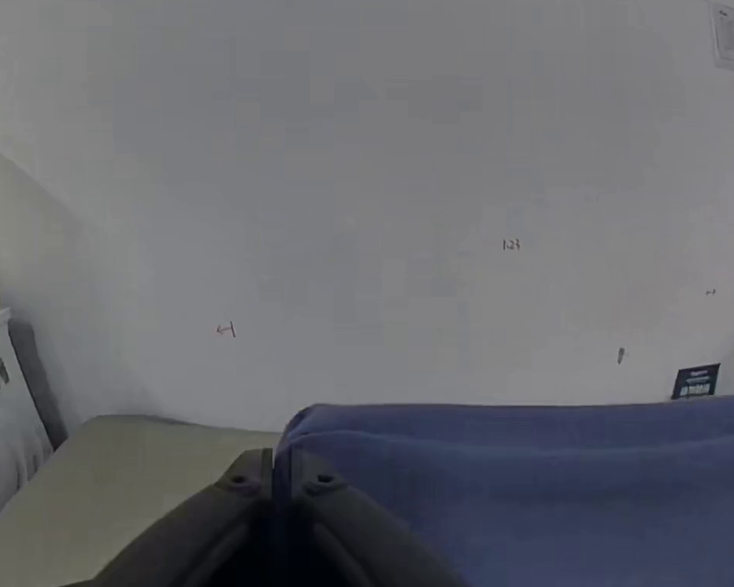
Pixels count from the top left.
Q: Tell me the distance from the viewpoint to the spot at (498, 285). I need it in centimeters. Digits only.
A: 91.7
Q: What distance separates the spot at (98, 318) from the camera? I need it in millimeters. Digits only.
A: 968
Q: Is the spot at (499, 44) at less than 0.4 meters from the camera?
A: No.
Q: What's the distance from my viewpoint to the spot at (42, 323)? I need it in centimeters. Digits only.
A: 98.1
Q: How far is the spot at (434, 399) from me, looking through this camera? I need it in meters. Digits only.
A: 1.018
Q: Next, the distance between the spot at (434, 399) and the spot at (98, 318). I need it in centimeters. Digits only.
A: 86.4
